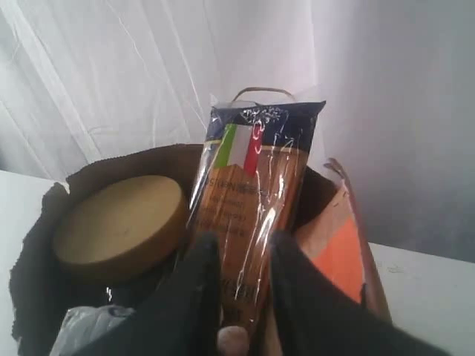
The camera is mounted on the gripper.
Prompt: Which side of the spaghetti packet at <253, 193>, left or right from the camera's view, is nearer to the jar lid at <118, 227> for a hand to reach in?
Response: left

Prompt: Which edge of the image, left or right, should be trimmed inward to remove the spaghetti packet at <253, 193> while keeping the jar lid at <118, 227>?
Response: right

